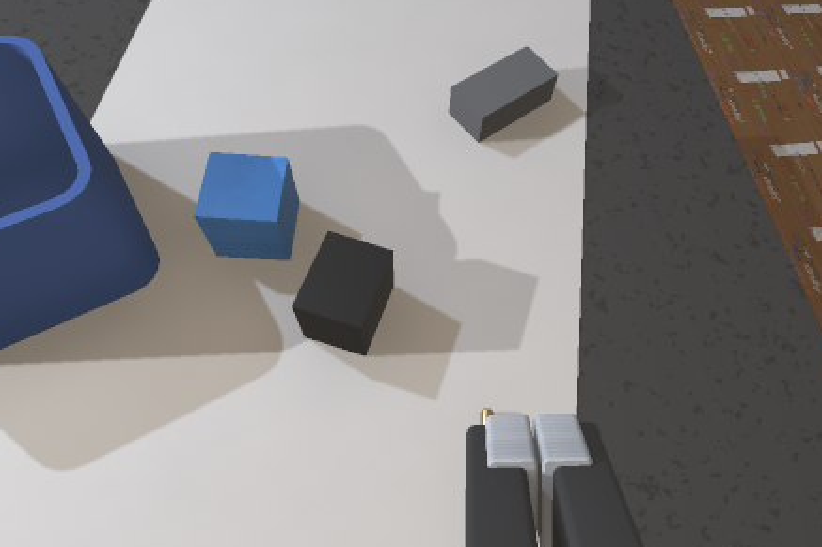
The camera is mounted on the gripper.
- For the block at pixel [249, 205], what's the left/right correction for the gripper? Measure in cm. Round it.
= left by 12
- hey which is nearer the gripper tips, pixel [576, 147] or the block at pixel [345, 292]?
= block at pixel [345, 292]
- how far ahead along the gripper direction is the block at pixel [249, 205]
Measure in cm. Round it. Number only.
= 19
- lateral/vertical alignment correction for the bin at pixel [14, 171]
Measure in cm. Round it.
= left by 27 / up by 3
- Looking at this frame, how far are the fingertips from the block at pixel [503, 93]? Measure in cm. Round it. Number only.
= 30
